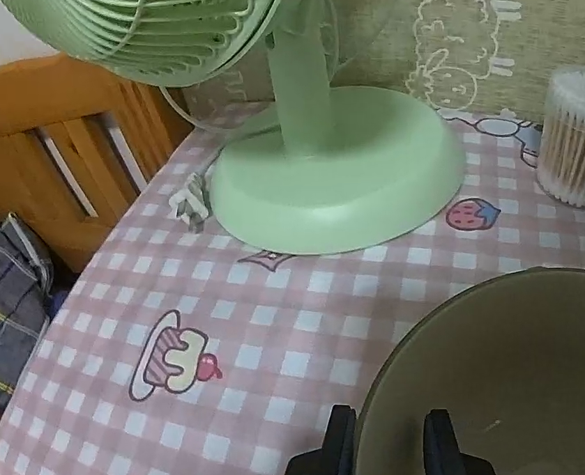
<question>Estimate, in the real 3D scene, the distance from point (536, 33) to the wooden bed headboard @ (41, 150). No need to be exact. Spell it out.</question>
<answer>six hundred thirty millimetres</answer>
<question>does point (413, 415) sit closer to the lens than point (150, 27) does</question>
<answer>yes</answer>
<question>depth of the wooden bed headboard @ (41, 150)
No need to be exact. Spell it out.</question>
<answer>five hundred sixty-two millimetres</answer>
